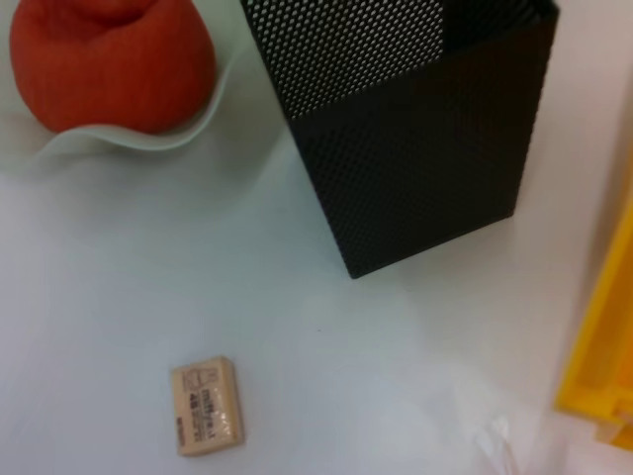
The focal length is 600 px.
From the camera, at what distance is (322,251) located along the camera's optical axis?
0.251m

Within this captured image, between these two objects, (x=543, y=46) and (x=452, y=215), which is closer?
(x=543, y=46)

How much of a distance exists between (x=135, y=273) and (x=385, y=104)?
15.4 cm

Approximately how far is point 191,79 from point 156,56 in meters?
0.020

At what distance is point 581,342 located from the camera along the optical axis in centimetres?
14.3

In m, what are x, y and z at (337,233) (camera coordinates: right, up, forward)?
(0.005, 0.002, 0.208)

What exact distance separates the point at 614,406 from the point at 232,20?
10.02 inches

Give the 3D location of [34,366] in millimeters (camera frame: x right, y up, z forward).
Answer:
(-121, -53, 253)

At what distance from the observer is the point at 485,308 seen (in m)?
0.229

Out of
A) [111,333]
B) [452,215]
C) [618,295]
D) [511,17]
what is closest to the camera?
[618,295]

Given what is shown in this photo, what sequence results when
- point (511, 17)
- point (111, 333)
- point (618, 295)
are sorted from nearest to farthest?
point (618, 295)
point (511, 17)
point (111, 333)

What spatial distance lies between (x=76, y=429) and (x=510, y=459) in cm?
16.4

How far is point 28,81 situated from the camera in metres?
0.255

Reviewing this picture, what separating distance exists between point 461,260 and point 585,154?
2.71 inches

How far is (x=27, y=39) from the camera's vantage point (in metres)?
0.252

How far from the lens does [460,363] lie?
0.727 ft

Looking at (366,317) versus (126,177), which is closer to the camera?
(366,317)

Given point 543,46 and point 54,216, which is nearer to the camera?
point 543,46

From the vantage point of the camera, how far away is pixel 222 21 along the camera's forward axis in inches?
12.26

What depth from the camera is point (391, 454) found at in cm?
21.3

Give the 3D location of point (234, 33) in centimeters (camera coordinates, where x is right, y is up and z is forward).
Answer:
(-4.5, 10.5, 30.8)

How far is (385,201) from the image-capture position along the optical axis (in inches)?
7.80

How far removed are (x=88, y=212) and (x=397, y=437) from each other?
174mm
